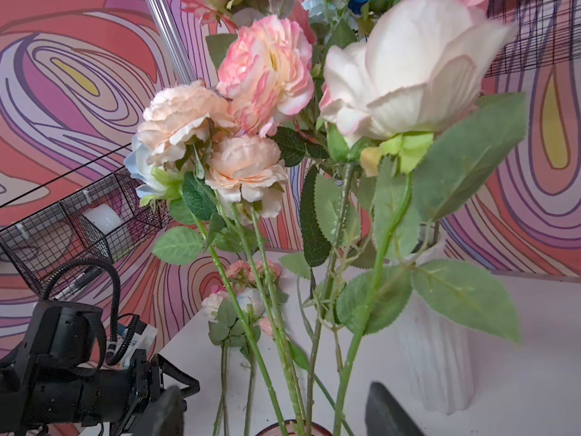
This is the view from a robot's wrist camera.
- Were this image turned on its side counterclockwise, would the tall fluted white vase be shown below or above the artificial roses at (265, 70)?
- Above.
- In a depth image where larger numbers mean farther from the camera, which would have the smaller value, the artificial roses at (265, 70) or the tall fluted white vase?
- The artificial roses.
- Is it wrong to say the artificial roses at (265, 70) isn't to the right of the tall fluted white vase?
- No.
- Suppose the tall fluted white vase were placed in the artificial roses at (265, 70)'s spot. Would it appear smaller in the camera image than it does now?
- No.
